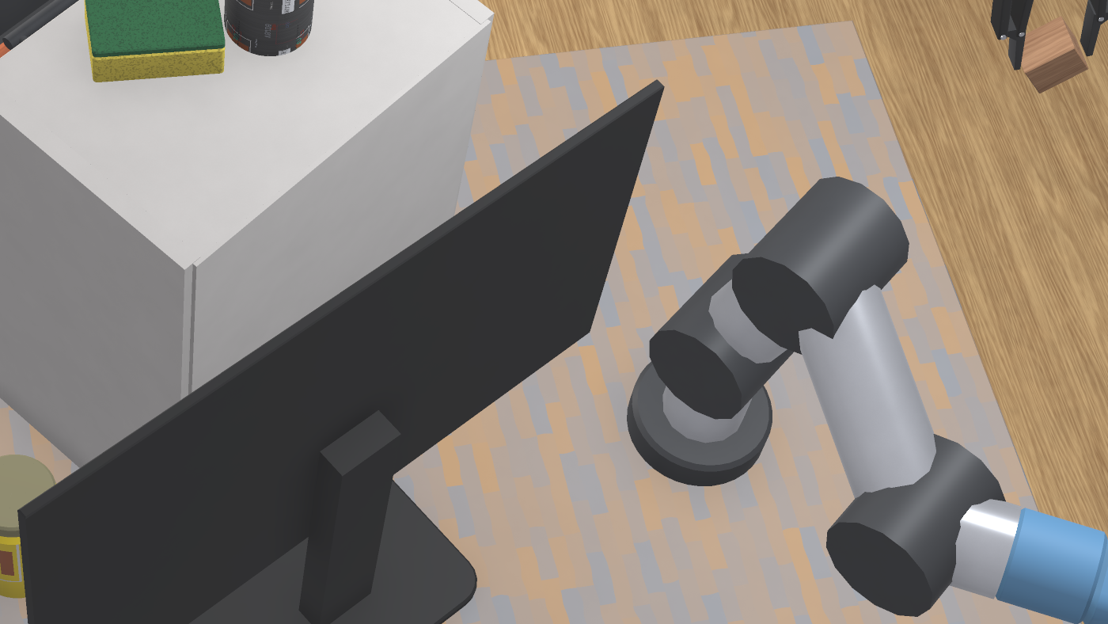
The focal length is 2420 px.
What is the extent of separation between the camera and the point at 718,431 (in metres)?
2.04

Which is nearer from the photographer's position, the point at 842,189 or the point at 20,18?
the point at 842,189

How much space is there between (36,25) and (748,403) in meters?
0.66

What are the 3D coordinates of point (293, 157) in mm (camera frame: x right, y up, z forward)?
(-180, 106, 1670)

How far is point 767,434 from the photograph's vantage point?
2.07 m

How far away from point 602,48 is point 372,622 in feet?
2.11

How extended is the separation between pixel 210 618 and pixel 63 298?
30.7 centimetres

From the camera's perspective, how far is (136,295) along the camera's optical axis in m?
1.69

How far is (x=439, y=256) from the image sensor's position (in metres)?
1.62

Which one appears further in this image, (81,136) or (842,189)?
(842,189)

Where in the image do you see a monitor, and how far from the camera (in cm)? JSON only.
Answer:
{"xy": [341, 423], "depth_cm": 171.7}

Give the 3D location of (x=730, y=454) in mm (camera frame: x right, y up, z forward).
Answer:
(150, -121, 2055)

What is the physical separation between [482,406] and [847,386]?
30.1cm

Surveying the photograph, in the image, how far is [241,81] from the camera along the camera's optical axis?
66.83 inches

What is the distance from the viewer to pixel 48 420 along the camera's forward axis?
1976mm

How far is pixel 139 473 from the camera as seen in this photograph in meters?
1.52

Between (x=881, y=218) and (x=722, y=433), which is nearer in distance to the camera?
(x=881, y=218)

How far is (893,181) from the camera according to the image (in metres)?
2.28
